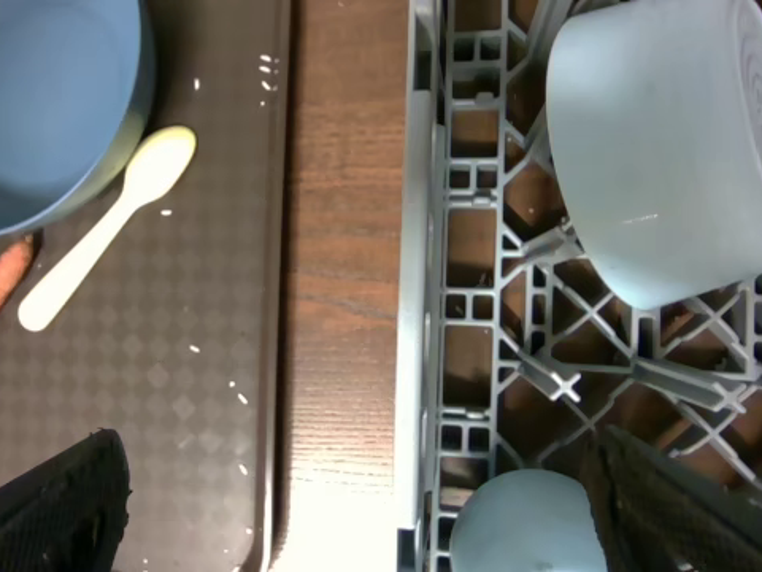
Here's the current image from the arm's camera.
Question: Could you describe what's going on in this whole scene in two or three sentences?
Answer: A dark tray with a checkered pattern sits on a brown wooden surface, holding a blue bowl, a pale spoon, part of an orange object and some scattered white bits. To the right is a grey rack with a large pale bowl-like dish and another pale rounded item in it. Two dark gripper fingers reach in from the lower corners.

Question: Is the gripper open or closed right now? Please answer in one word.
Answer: Open

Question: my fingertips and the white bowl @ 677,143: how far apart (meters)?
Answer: 0.136 m

